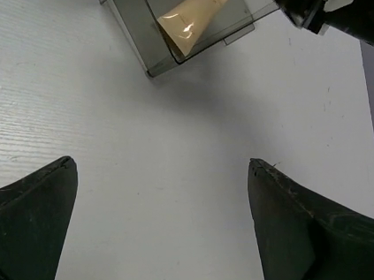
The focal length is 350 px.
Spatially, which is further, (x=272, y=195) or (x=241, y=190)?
(x=241, y=190)

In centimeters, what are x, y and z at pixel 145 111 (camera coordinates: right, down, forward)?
(-4.5, -3.1, 37.2)

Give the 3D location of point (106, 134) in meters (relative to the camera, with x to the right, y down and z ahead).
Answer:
(-0.079, -0.005, 0.337)

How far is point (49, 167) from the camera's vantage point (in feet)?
0.416

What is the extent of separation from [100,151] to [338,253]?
0.285 metres

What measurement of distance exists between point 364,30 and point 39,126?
293mm

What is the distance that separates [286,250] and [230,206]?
33.5cm

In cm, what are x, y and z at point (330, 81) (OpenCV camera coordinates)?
(26.6, -10.9, 65.0)

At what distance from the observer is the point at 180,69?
414 millimetres

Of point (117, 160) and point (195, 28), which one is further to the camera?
point (195, 28)

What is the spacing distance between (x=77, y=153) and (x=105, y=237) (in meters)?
0.081

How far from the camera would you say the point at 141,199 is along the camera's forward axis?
1.151 feet

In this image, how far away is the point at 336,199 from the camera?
0.589m

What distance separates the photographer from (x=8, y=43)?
290 mm

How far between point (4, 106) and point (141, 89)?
0.461ft

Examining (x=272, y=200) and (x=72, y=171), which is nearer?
(x=272, y=200)

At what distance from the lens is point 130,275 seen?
1.079ft

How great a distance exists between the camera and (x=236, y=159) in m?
0.450

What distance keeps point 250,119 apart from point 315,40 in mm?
268

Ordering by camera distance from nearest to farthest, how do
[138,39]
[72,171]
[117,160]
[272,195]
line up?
[272,195]
[72,171]
[117,160]
[138,39]

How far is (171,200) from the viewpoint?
37.4 centimetres

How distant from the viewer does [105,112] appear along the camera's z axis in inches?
13.38

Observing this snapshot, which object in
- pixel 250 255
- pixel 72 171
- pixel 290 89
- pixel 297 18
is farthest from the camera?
pixel 290 89
